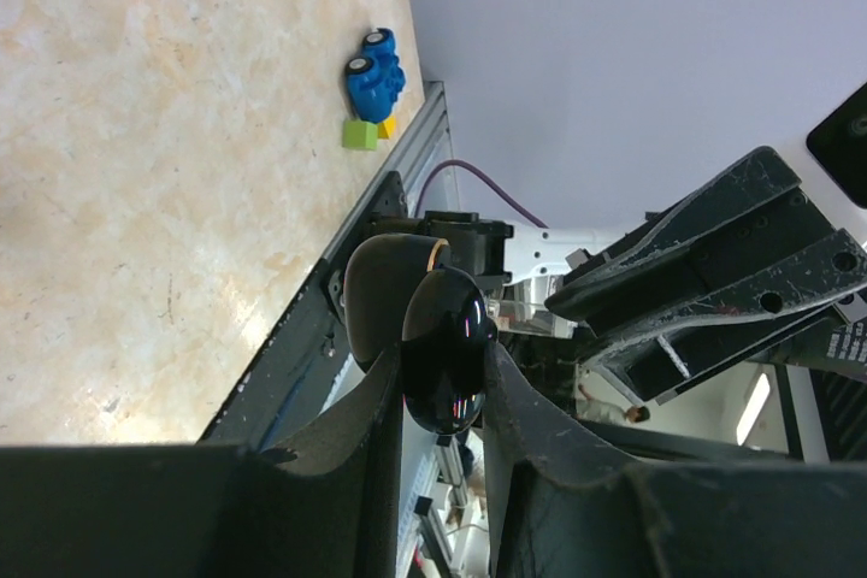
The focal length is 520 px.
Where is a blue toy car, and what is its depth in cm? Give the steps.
Position in the image: (375, 75)
Opposite edges: (364, 38), (385, 118)
Apparent size = sqrt((385 - 364)**2 + (118 - 38)**2) = 83 px
Physical size ~ 8.5 cm
Depth = focal length * physical size / apparent size = 520 * 8.5 / 83 = 53.3 cm
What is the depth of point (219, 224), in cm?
35.8
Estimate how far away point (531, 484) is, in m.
0.066
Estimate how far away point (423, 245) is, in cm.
15.3
